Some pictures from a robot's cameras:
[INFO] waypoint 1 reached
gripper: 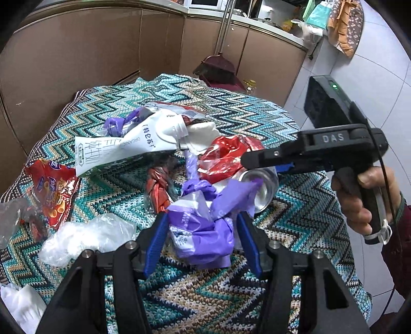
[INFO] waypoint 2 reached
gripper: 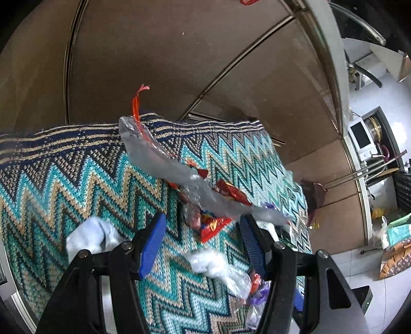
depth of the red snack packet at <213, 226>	20.5 centimetres.
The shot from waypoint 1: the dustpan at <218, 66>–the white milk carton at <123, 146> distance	90.3 centimetres.
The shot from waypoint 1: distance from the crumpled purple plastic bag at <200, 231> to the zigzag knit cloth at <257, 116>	28.7 centimetres.
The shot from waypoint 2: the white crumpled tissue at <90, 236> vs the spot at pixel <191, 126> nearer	The white crumpled tissue at <90, 236>.
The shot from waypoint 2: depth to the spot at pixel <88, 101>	20.8 centimetres.
